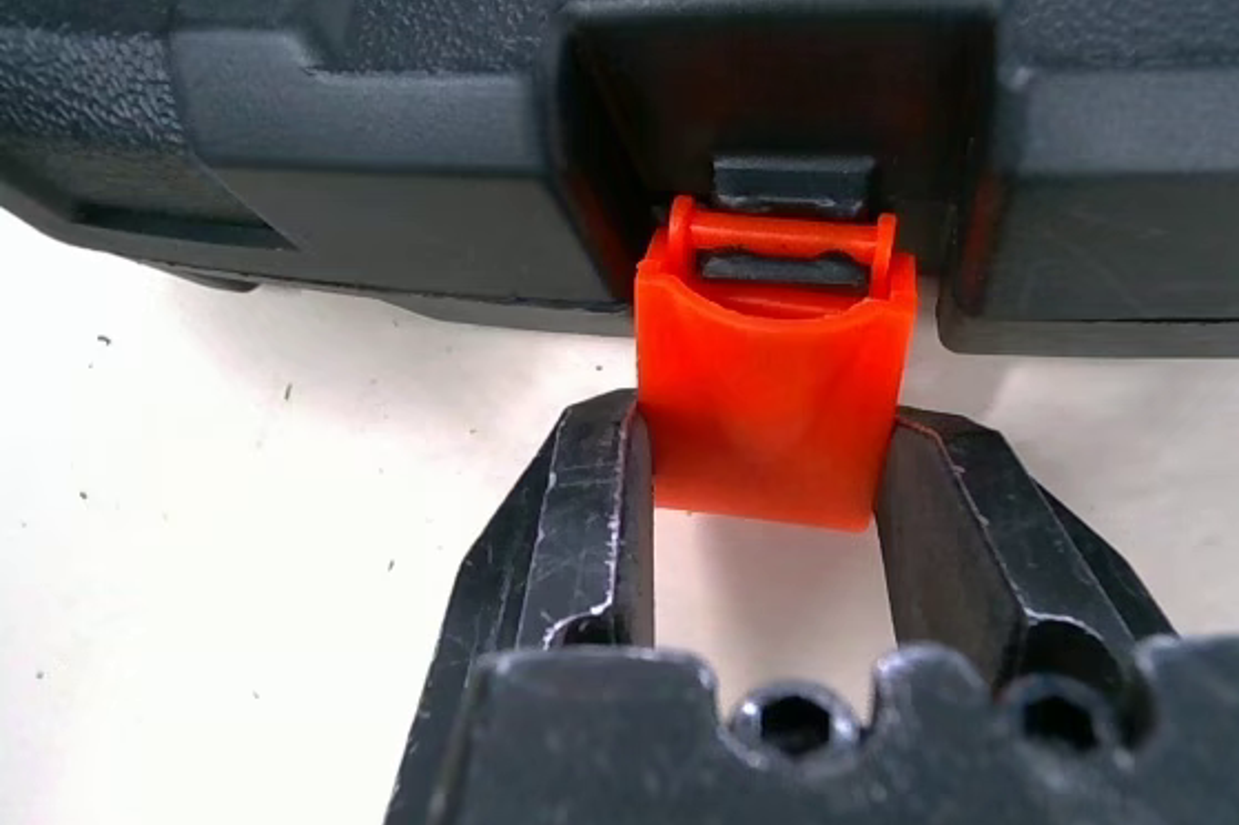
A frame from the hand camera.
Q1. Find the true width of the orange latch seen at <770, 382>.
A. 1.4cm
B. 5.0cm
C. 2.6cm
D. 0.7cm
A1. C. 2.6cm

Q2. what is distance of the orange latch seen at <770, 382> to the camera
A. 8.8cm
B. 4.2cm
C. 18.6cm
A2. A. 8.8cm

